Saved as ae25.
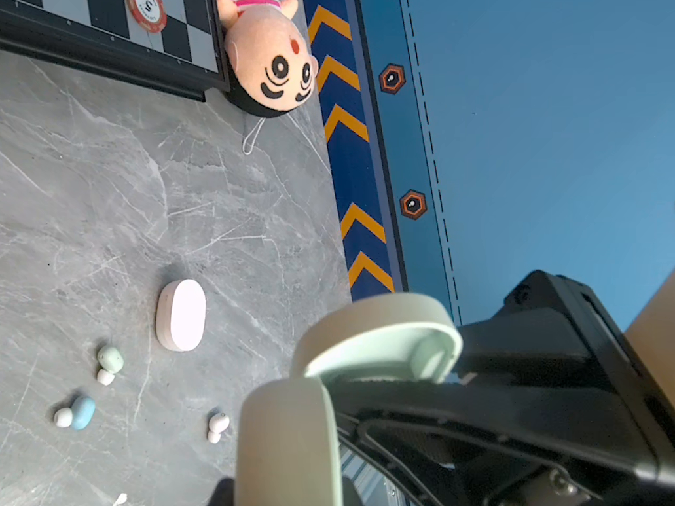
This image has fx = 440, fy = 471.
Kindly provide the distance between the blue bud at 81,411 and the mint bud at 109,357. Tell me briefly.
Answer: Best guess: 3.9 cm.
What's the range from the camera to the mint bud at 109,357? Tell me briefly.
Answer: Looks like 33.5 cm.
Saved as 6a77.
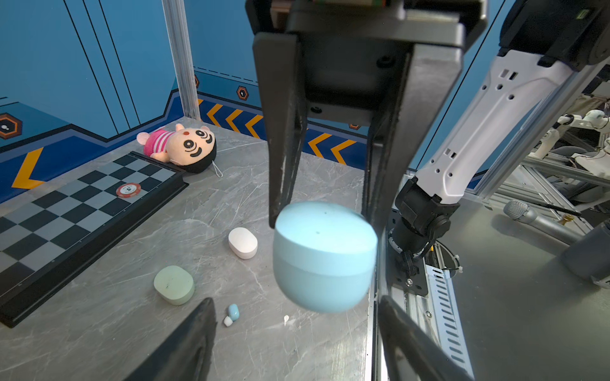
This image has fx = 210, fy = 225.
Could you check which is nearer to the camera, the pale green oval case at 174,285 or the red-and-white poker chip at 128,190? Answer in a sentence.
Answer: The pale green oval case is closer.
